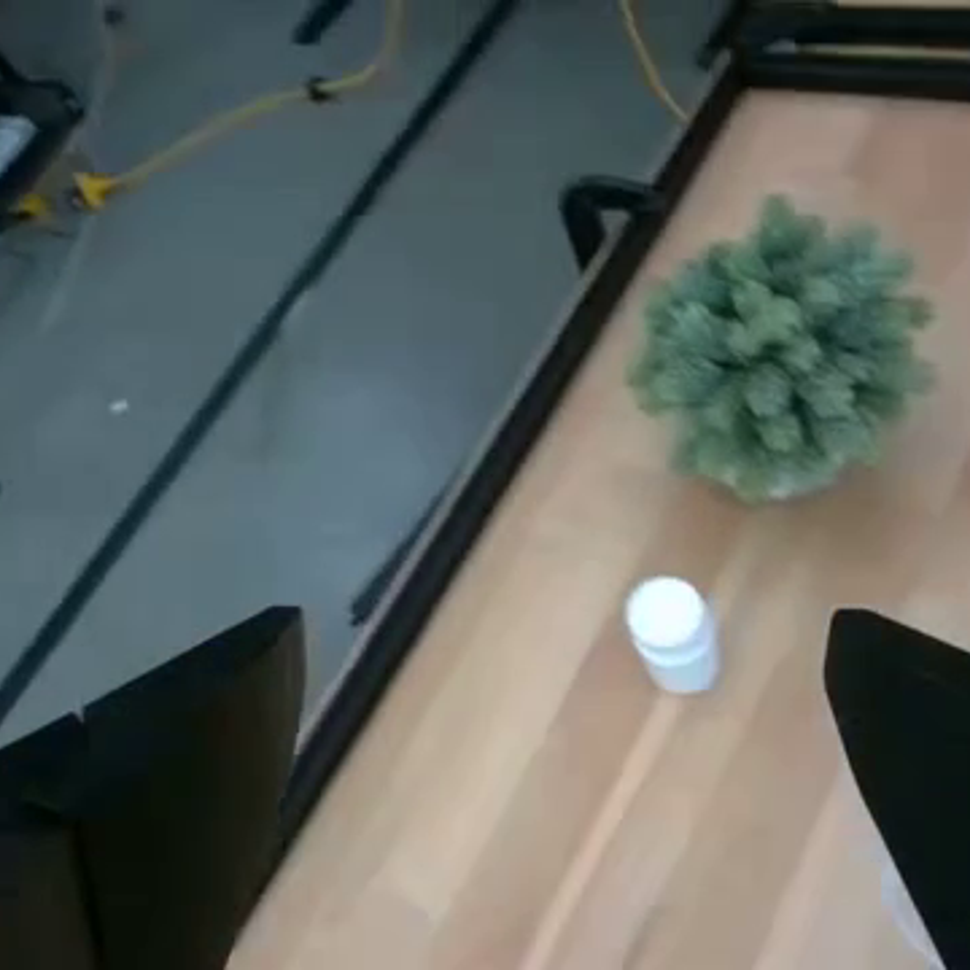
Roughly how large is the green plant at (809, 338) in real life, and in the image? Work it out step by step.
Physical size ≈ 13.8 cm
Endpoints: (676, 443), (910, 260)
Apparent size = √((910 − 676)² + (443 − 260)²) = 297 px
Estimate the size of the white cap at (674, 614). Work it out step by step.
Physical size ≈ 3.7 cm
Endpoints: (626, 614), (704, 614)
Apparent size = 704 − 626 = 78 px
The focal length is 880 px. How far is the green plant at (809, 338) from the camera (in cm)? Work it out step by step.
Distance from the camera = focal length × physical size ÷ apparent size = 880 × 13.8 ÷ 297 = 40.9 cm
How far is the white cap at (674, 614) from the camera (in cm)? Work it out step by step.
Distance from the camera = focal length × physical size ÷ apparent size = 880 × 3.7 ÷ 78 = 41.7 cm
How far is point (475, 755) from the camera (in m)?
0.486
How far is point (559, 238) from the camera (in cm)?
194.2
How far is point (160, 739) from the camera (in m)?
0.073
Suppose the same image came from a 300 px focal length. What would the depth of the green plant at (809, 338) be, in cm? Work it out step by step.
Distance from the camera = focal length × physical size ÷ apparent size = 300 × 13.8 ÷ 297 = 13.9 cm
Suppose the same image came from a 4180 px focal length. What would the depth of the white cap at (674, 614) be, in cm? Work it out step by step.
Distance from the camera = focal length × physical size ÷ apparent size = 4180 × 3.7 ÷ 78 = 198.3 cm
